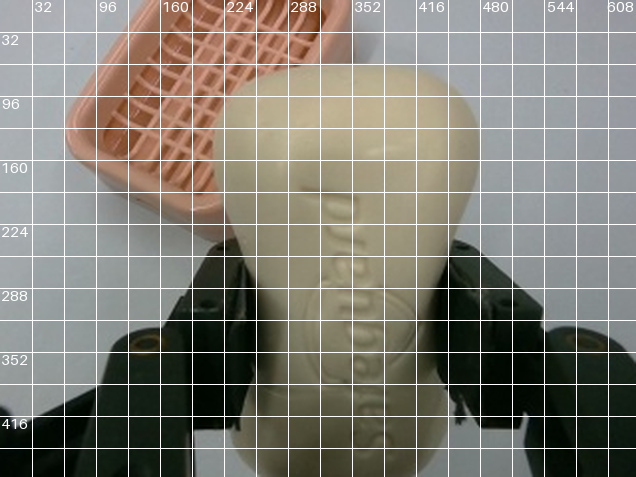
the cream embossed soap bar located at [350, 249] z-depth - 80 mm
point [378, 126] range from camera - 75 mm
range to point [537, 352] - 72 mm
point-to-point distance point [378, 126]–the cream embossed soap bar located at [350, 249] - 22 mm
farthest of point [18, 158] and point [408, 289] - point [18, 158]
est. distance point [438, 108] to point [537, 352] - 45 mm
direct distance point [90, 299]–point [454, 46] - 203 mm
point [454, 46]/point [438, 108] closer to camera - point [438, 108]
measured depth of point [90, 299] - 184 mm
